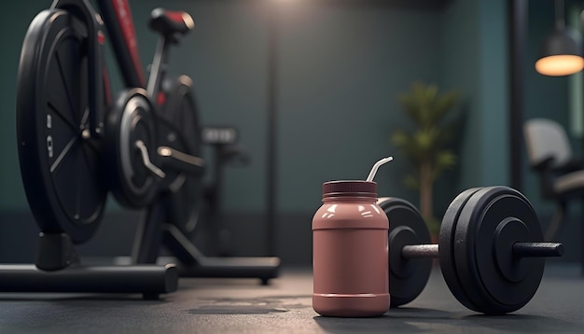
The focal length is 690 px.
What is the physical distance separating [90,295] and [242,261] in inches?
40.8

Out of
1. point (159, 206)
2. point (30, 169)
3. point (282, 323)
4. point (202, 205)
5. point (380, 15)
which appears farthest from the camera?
point (380, 15)

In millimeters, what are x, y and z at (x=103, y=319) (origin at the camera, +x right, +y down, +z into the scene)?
(-380, 307, 1392)

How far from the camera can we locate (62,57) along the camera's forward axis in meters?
1.95

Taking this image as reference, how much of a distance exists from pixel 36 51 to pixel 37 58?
0.02m

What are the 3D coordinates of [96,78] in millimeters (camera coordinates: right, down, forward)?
(-582, -263, 2059)

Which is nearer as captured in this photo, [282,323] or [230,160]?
[282,323]

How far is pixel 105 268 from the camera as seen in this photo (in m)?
1.93

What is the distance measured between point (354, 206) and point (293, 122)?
4.92 m

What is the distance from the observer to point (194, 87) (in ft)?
20.2

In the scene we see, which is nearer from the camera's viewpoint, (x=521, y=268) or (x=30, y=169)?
(x=521, y=268)

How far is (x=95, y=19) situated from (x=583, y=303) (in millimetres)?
1623

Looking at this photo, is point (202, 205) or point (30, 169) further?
point (202, 205)

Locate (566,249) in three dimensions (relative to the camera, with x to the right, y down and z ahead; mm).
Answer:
(2307, 693, 5805)

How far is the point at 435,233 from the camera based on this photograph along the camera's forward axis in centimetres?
515

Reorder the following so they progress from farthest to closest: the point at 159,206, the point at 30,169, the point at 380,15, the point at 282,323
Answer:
the point at 380,15
the point at 159,206
the point at 30,169
the point at 282,323

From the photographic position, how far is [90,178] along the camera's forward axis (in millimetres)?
2096

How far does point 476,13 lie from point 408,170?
145 centimetres

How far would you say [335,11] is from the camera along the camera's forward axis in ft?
20.8

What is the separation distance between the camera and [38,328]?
125cm

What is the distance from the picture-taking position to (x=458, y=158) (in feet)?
19.7

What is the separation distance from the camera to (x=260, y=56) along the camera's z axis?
625 cm

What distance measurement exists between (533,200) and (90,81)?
15.3ft
